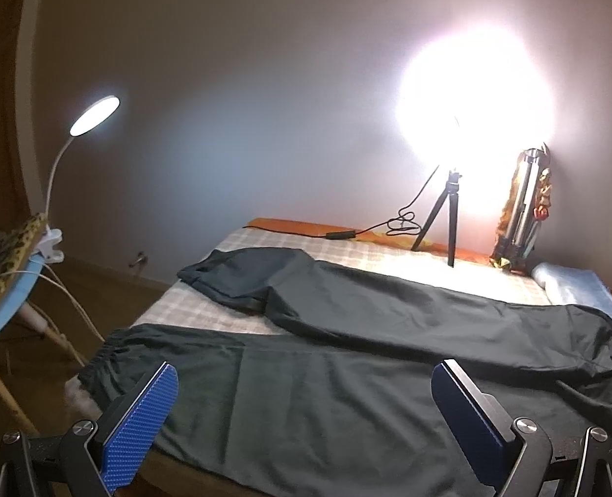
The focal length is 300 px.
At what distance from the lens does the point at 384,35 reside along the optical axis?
0.534 m

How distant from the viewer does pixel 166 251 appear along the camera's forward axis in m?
0.982

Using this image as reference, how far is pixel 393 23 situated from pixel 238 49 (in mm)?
375

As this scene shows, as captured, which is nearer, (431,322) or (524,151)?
(431,322)

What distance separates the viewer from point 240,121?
716 millimetres

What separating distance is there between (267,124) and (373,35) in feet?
1.115

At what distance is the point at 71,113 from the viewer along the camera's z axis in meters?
0.831

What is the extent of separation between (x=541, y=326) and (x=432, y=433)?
0.318 meters

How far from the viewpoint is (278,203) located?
0.788 meters

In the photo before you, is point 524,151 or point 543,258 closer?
point 524,151

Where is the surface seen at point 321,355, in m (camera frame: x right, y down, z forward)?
(0.021, 0.137, 0.375)

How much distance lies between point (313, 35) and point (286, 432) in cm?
75.0

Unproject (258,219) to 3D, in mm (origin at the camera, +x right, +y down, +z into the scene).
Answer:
(-131, -81, 825)

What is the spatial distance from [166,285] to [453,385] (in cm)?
113.6

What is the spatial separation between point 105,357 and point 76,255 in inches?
48.21

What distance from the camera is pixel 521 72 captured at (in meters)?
0.479

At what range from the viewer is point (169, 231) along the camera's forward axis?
94.1 cm

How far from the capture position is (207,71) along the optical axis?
2.200ft

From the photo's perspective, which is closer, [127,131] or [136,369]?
[136,369]

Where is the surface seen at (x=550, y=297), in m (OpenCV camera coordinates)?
(0.545, 0.094, 0.502)

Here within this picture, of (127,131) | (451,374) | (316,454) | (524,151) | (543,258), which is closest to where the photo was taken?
(451,374)

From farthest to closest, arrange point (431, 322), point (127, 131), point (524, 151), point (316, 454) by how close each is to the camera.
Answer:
point (127, 131)
point (524, 151)
point (431, 322)
point (316, 454)

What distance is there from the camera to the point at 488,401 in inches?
2.81
